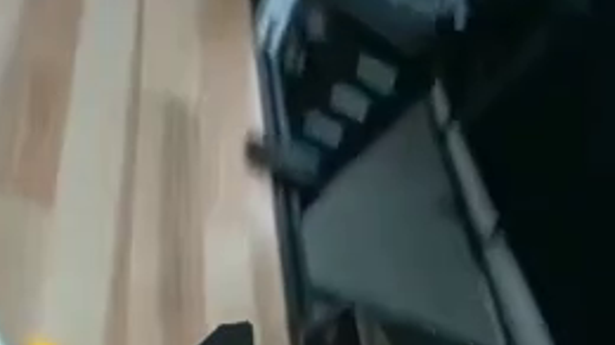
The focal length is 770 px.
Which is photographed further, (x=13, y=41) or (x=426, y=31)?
(x=426, y=31)

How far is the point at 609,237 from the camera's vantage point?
2.266 meters

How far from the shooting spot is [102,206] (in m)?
0.391

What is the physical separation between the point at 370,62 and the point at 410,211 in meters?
1.710

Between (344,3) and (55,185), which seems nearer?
(55,185)

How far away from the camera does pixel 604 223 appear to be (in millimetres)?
2287

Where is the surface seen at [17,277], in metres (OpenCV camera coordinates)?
(-0.129, 0.047, 0.329)

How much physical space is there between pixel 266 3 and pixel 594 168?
196.2 centimetres

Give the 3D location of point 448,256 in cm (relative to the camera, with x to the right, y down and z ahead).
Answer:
(43.4, 26.4, 241.4)

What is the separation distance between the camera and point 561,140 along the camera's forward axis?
2.511 m

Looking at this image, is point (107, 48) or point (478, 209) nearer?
point (107, 48)

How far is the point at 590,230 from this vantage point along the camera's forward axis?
2325 millimetres

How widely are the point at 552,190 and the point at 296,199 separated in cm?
213.1

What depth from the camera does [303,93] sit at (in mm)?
786

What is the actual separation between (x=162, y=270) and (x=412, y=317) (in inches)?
68.84

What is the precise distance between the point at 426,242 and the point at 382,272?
0.320m

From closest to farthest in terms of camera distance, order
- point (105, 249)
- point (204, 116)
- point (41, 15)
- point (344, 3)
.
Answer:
point (105, 249) < point (41, 15) < point (204, 116) < point (344, 3)

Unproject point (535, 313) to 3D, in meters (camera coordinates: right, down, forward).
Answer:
(0.694, 0.433, 2.372)

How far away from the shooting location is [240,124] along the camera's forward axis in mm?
526

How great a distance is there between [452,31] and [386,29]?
0.267 feet

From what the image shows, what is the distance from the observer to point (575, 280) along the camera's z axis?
2308mm

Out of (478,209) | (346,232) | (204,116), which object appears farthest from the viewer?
(478,209)

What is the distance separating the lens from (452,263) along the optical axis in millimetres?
2401
